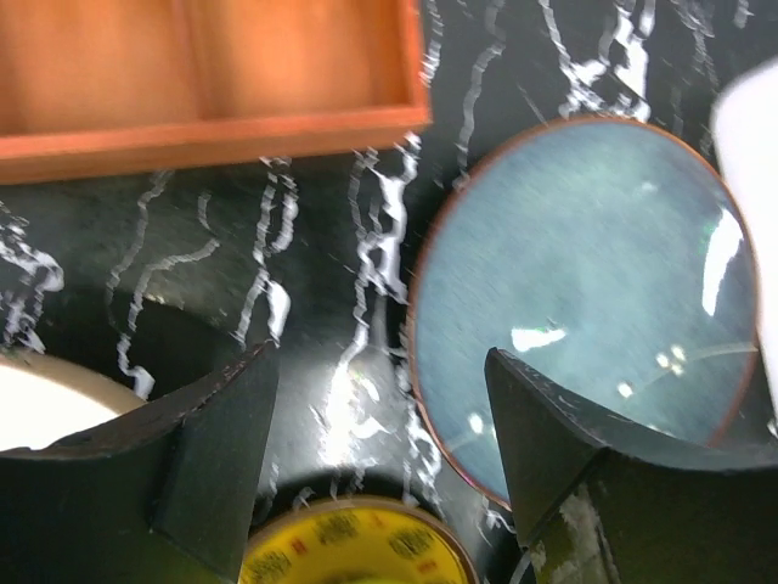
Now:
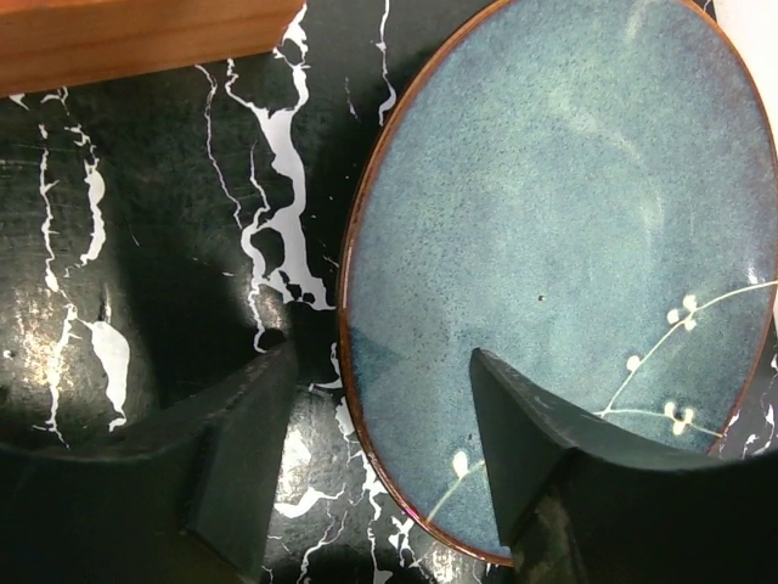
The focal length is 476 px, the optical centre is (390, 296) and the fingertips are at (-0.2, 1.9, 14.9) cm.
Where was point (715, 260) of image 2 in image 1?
[700, 323]
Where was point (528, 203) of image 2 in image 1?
[548, 256]
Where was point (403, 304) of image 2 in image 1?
[454, 306]
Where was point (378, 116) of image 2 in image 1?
[455, 189]
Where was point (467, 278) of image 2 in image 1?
[498, 298]
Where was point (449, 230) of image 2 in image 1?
[489, 264]
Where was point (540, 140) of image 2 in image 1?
[561, 216]
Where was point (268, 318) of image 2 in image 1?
[369, 301]
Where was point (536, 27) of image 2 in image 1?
[562, 148]
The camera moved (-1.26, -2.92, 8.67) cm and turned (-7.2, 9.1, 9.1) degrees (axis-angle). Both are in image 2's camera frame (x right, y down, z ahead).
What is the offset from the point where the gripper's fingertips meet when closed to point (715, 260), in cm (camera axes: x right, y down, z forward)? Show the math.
Match in image 1: (700, 323)
Lens distortion: small
Corrected for the turn = (700, 323) rotated by (7.2, -9.1, -9.1) degrees = (599, 224)
Disparity in x = 599 − 715 = -116 px
Pixels from centre = 599 − 390 = 209 px
Depth = (focal length × move right − pixels from centre × move ahead) / disparity = (476 × (-1.26) − 209 × 8.67) / (-116) = (-599.76 − 1812.03) / (-116) = -2411.79 / (-116) = 20.8 cm
Right of the camera ≈ 14.4 cm
Down from the camera ≈ -1.6 cm
Offset = (right, down, depth) − fingertips = (14.4, -1.6, 20.8) − (-0.2, 1.9, 14.9) = (14.6, -3.5, 5.9) cm
Between the fingers? no
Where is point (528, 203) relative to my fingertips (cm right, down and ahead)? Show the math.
Match in image 1: (548, 256)
Lens distortion: small
Corrected for the turn = (548, 256) rotated by (7.2, -9.1, -9.1) degrees = (458, 179)
Disparity in x = 458 − 528 = -70 px
Pixels from centre = 458 − 390 = 68 px
Depth = (focal length × move right − pixels from centre × move ahead) / disparity = (476 × (-1.26) − 68 × 8.67) / (-70) = (-599.76 − 589.56) / (-70) = -1189.32 / (-70) = 17.0 cm
Right of the camera = (x − centre x) × depth / focal length = (528 − 390) × 17.0 / 476 = 4.9 cm
Down from the camera = (y − centre y) × depth / focal length = (203 − 296) × 17.0 / 476 = -3.3 cm
Offset = (right, down, depth) − fingertips = (4.9, -3.3, 17.0) − (-0.2, 1.9, 14.9) = (5.1, -5.2, 2.1) cm
Between the fingers? no
